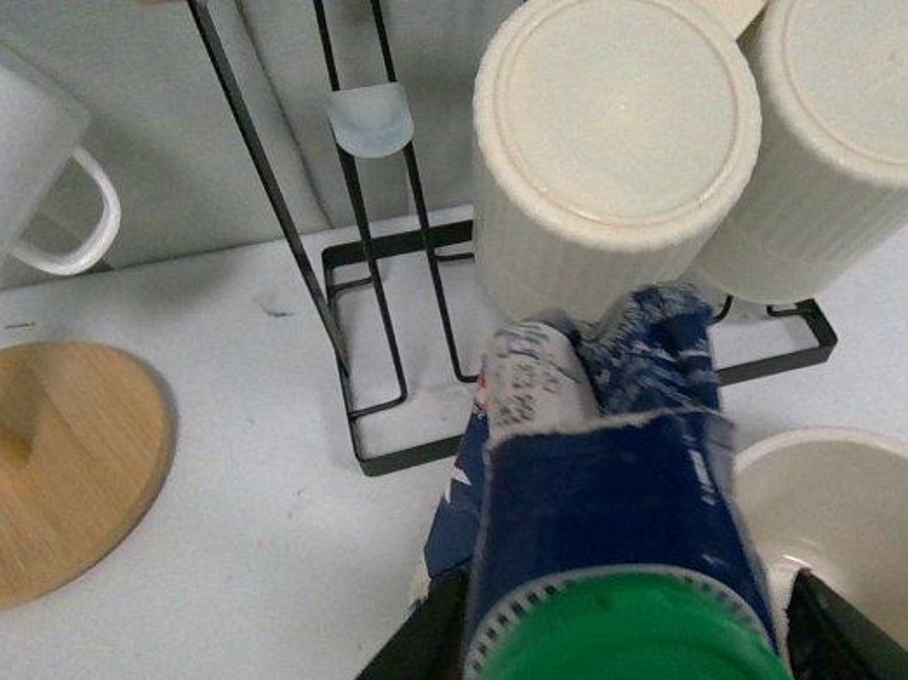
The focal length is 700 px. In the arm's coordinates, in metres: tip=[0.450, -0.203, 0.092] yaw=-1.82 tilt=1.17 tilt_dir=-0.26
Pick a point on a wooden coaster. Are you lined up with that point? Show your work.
Wooden coaster: pixel (70, 463)
Spot straight below the gripper: (615, 574)
Offset right in the picture ≈ -0.203 m
Offset up in the picture ≈ 0.114 m
Picture right, in the arm's axes = (cos(yaw), sin(yaw)) = (cos(-1.82), sin(-1.82)) = (-0.247, -0.969)
Picture up, in the arm's axes = (-sin(yaw), cos(yaw)) = (0.969, -0.247)
Move = offset right · picture right + offset up · picture up = -0.203 · (-0.247, -0.969) + 0.114 · (0.969, -0.247) = (0.161, 0.169) m
Goal = tip + move = (0.450, -0.203) + (0.161, 0.169) = (0.611, -0.034) m
Distance to move = √(0.161² + 0.169²) = 0.233 m
Lined up (within 0.02 m)? 0.233 ≥ 0.02, so no
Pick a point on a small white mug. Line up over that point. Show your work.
Small white mug: pixel (44, 173)
Spot straight below the gripper: (615, 574)
Offset right in the picture ≈ -0.166 m
Offset up in the picture ≈ 0.145 m
Picture right, in the arm's axes = (cos(yaw), sin(yaw)) = (cos(-1.82), sin(-1.82)) = (-0.247, -0.969)
Picture up, in the arm's axes = (-sin(yaw), cos(yaw)) = (0.969, -0.247)
Move = offset right · picture right + offset up · picture up = -0.166 · (-0.247, -0.969) + 0.145 · (0.969, -0.247) = (0.182, 0.125) m
Goal = tip + move = (0.450, -0.203) + (0.182, 0.125) = (0.632, -0.078) m
Distance to move = √(0.182² + 0.125²) = 0.221 m
Lined up before the move (within 0.02 m)? 0.221 ≥ 0.02, so no
